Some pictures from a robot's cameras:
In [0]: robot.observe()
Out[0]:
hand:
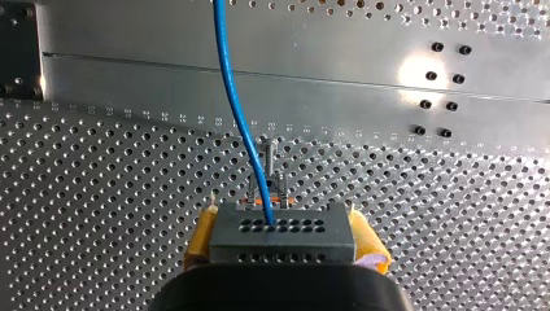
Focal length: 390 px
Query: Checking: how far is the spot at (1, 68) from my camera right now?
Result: 41.2 centimeters
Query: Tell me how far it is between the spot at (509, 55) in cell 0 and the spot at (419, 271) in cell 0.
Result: 27.4 centimeters
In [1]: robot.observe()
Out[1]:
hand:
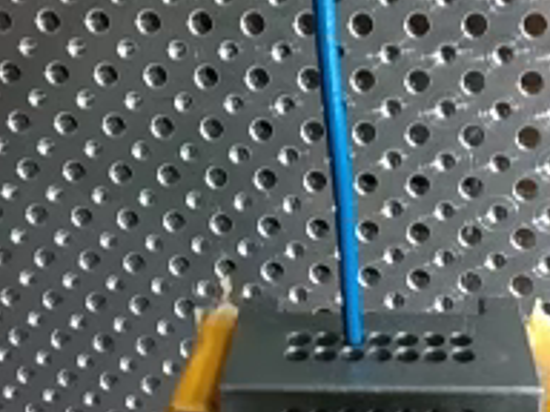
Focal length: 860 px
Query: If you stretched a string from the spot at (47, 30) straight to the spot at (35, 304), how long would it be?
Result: 12.3 centimeters
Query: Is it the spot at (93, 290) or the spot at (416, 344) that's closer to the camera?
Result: The spot at (416, 344)
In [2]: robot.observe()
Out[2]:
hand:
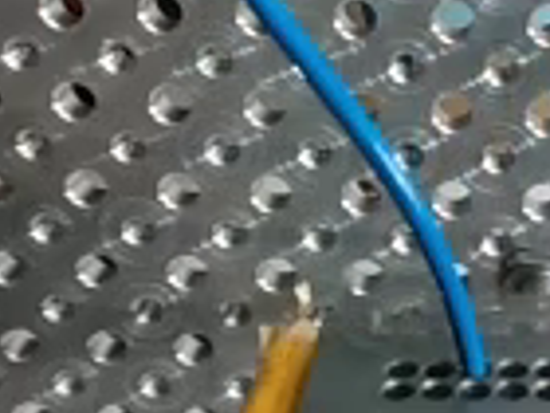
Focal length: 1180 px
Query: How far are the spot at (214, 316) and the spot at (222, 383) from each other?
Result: 1.8 centimeters
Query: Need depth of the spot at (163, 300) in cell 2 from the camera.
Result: 28.3 centimeters
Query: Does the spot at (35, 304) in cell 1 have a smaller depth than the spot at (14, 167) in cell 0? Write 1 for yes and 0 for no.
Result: 1
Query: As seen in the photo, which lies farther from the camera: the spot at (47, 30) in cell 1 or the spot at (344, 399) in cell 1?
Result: The spot at (47, 30) in cell 1
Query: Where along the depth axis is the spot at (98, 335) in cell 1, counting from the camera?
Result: 38.9 centimeters
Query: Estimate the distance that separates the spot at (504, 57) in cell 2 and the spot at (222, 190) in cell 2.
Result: 7.0 centimeters
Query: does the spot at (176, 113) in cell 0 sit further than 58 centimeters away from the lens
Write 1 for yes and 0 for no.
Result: 0
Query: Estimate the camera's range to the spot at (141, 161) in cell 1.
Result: 35.0 centimeters
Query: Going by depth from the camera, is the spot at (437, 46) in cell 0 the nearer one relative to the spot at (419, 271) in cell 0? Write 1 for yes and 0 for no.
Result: 1
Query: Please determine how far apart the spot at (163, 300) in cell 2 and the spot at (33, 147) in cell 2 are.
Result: 4.4 centimeters
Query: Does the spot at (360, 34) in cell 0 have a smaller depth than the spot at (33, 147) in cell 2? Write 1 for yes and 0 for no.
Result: 0
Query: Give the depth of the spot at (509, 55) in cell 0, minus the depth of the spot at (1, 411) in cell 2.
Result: 11.6 centimeters
